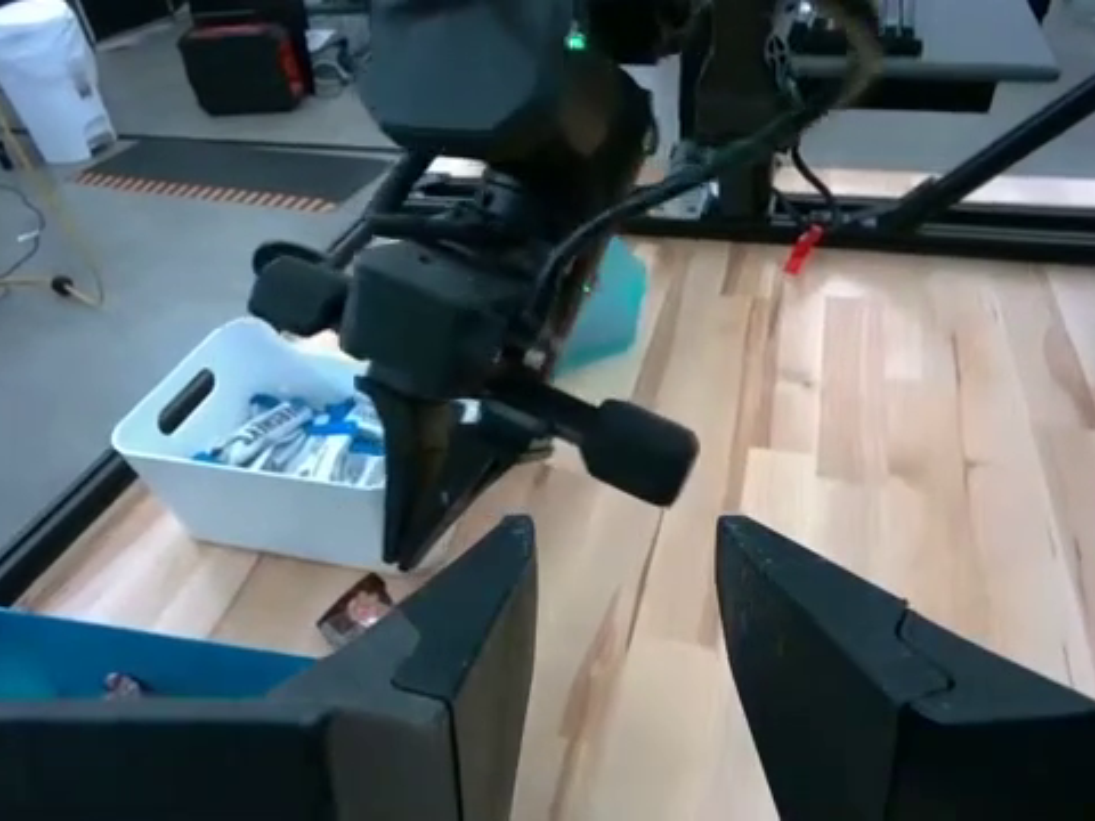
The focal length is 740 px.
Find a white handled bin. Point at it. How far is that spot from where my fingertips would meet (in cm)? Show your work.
Where the fingertips would meet: pixel (629, 546), depth ≈ 11.0 cm
White handled bin: pixel (23, 35), depth ≈ 308.7 cm
Ahead = object depth − fingertip depth = 308.7 − 11.0 = 297.7 cm
Right of the fingertips ≈ -227.8 cm
Down from the fingertips ≈ -163.3 cm
Straight-line distance = √(ahead² + right² + down²) = √(297.7² + (-227.8)² + (-163.3)²) = 408.9 cm
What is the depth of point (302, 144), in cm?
337.4
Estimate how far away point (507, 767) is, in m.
0.082
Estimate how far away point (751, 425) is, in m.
0.503
